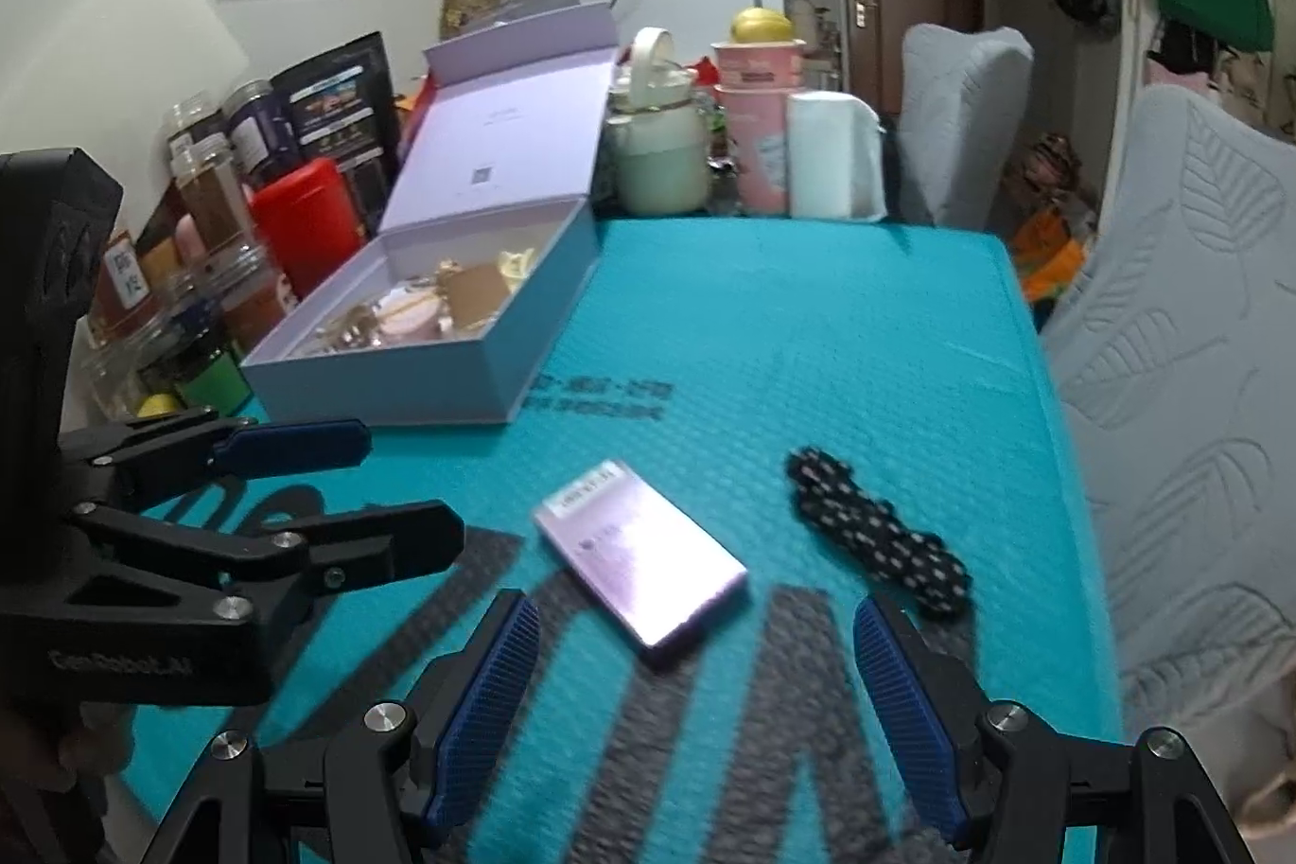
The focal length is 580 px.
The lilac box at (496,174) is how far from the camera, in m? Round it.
Approximately 0.47 meters.
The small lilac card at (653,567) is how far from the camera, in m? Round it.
Approximately 0.22 meters.
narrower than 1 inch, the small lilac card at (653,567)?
No
